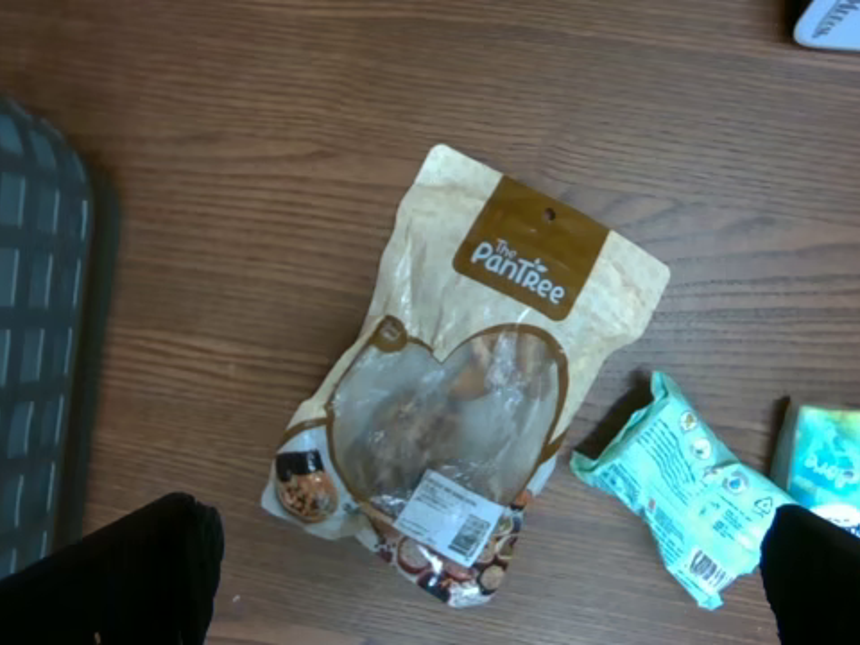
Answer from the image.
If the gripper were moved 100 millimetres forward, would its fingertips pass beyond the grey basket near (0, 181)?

no

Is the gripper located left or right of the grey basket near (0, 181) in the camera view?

right

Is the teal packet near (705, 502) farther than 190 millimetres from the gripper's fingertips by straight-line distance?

yes

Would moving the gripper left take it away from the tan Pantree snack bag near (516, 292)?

yes

